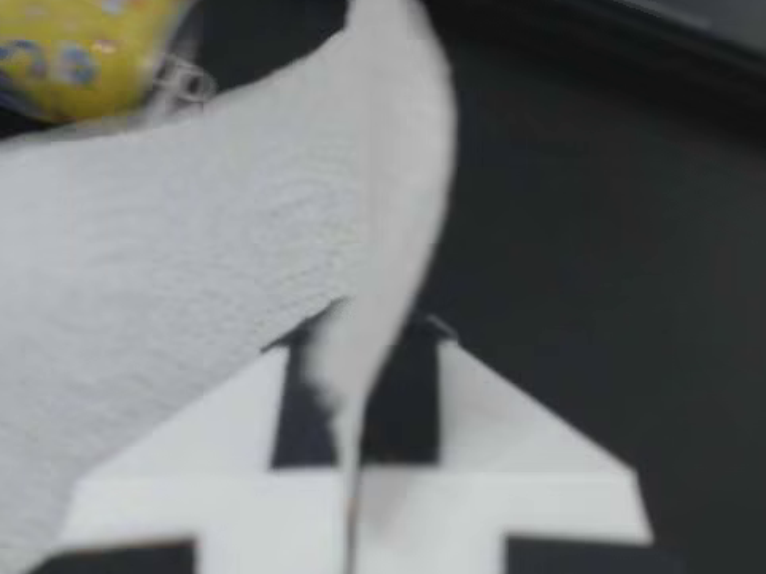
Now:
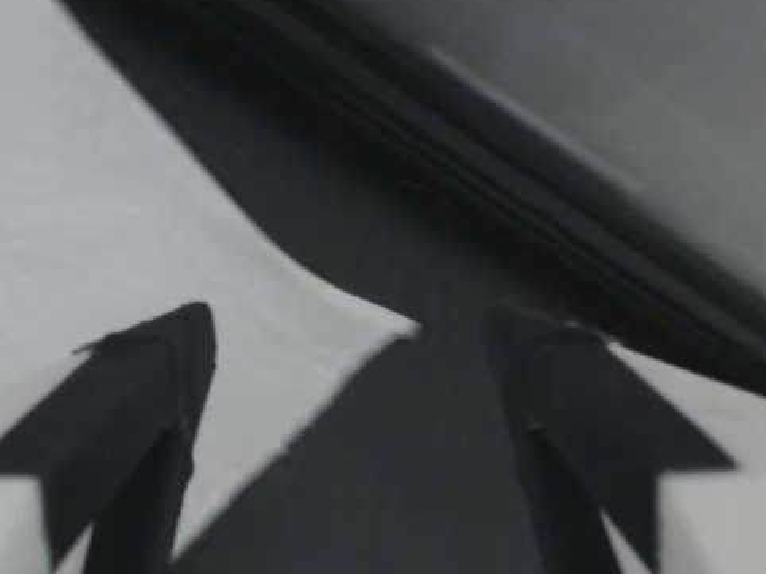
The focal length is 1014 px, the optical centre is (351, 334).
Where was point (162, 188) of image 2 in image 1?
[430, 54]
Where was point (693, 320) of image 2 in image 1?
out of view
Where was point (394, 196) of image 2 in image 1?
[564, 47]
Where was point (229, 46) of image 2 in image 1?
out of view
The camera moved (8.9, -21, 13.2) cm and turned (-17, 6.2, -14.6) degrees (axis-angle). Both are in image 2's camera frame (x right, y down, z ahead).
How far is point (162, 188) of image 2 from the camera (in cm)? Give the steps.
Same point in image 1: (430, 54)
Lens distortion: small
With the camera's turn undone = (430, 54) rotated by (17, -6.2, 14.6) degrees = (442, -283)
Shift in y = -283 - 188 = -471 px
Pixels from centre = -283 - 334 = -617 px
Depth = (focal length * move down - pixels from centre * move ahead) / shift = (1014 * (-21) - (-617) * 13.2) / (-471) = (-21294 - (-8144.4)) / (-471) = -13149.6 / (-471) = 27.9 cm
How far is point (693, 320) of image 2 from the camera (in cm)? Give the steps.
Same point in image 1: out of view, so can't triangulate
Estimated depth: about 34.2 cm
